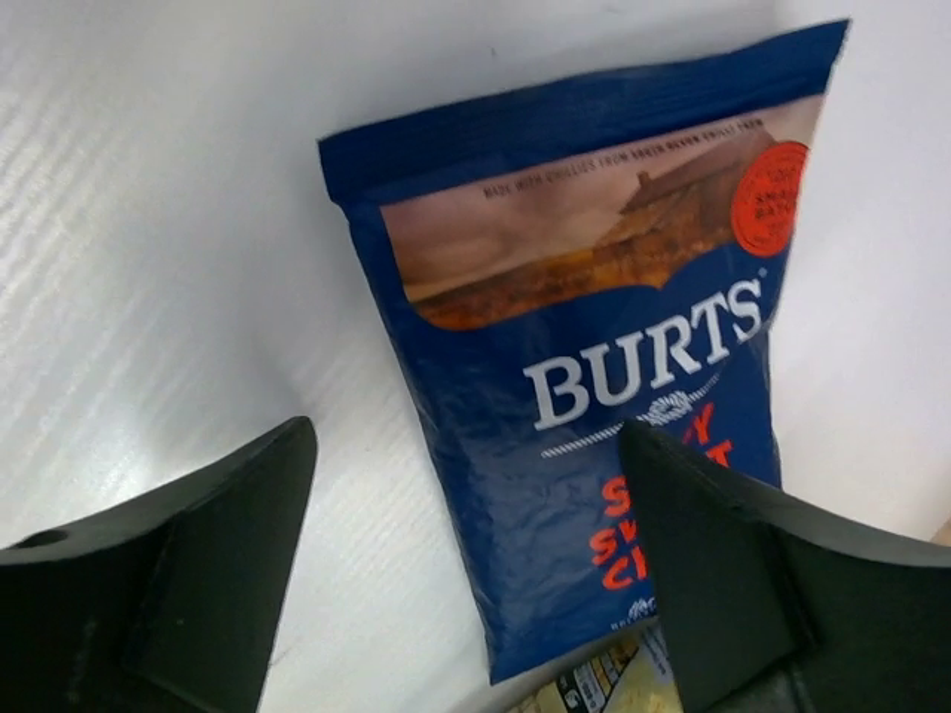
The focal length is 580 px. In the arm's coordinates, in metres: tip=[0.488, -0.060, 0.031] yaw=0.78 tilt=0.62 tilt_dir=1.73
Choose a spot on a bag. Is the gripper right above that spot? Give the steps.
Bag: at (572, 241)
Going straight down, the gripper lands at: (467, 433)
Gap right in the picture: about 0.027 m
Gap up in the picture: about 0.048 m
Picture right, in the arm's axes = (cos(yaw), sin(yaw)) = (cos(0.78), sin(0.78)) = (0.711, 0.703)
Picture up, in the arm's axes = (-sin(yaw), cos(yaw)) = (-0.703, 0.711)
Move = gap right * picture right + gap up * picture up = 0.027 * (0.711, 0.703) + 0.048 * (-0.703, 0.711) = (-0.015, 0.053) m
Target = tip + move = (0.488, -0.060) + (-0.015, 0.053) = (0.473, -0.007) m
Length of the move = sqrt((-0.015)^2 + 0.053^2) = 0.055 m
Lined up (within 0.02 m)? 0.055 >= 0.02, so no
